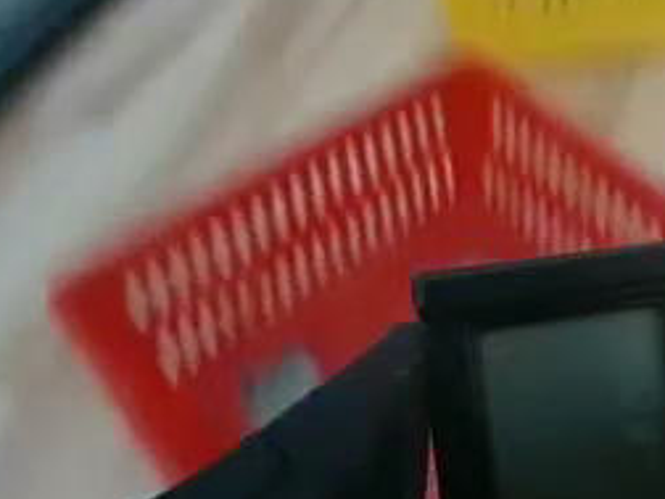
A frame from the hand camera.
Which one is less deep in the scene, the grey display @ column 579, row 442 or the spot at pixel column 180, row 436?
The grey display @ column 579, row 442 is in front.
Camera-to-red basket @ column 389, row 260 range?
Looks like 0.299 m.
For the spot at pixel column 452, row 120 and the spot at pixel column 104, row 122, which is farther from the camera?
The spot at pixel column 104, row 122 is deeper.
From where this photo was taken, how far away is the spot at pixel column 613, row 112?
Approximately 0.331 m.
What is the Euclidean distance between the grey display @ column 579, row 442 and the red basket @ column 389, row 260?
Just about 0.210 m.
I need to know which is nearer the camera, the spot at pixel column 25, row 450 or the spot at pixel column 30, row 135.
The spot at pixel column 25, row 450 is closest.
